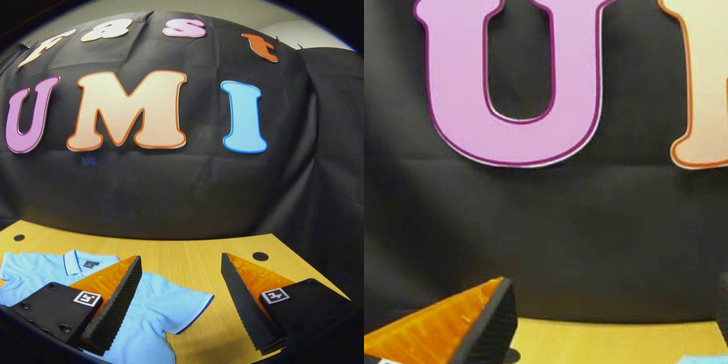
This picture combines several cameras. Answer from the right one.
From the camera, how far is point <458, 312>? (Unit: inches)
5.1
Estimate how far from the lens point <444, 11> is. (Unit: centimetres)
54.3
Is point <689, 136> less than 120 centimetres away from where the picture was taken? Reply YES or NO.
YES.
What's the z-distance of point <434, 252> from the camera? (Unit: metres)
0.634
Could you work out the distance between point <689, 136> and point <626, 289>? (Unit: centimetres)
28.2
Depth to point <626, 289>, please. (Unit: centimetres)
58.3
